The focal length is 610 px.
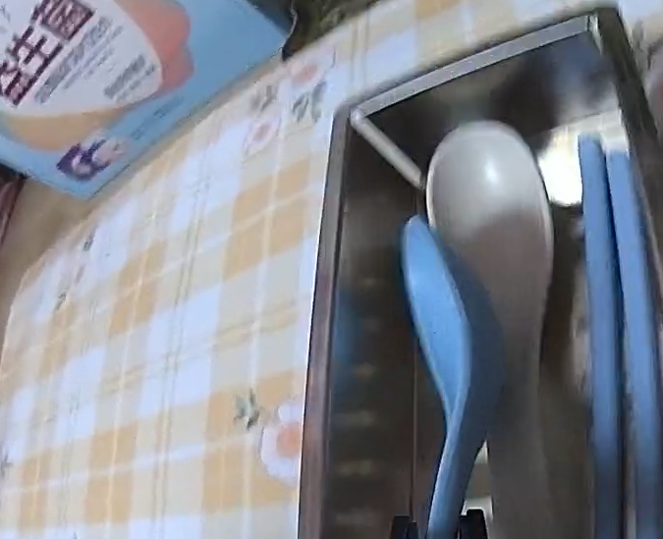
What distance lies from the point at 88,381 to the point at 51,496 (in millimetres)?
74

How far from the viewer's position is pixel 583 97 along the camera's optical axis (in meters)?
0.174

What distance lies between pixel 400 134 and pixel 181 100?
30.1 cm

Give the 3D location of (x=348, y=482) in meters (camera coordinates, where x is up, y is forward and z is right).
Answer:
(-0.053, 0.146, 0.003)

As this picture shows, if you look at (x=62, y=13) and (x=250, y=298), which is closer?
(x=250, y=298)

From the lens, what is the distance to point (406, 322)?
186 millimetres

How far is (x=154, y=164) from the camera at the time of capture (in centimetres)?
40.1

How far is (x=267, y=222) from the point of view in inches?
10.84

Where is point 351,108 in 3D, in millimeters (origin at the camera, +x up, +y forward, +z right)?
(54, 200, 5)

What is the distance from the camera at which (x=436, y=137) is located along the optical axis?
0.661 feet

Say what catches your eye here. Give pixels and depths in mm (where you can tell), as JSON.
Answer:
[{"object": "blue spoon", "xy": [448, 330], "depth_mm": 140}, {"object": "tray", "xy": [335, 350], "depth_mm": 159}, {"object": "white spoon", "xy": [492, 202]}]

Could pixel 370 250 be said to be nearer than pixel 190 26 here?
Yes

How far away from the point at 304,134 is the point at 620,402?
0.655 ft

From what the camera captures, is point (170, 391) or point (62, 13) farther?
point (62, 13)

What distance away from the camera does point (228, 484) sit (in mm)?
221

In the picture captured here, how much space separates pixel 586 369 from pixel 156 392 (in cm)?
20.3

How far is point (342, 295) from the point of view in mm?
168

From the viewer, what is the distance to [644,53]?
0.183 m
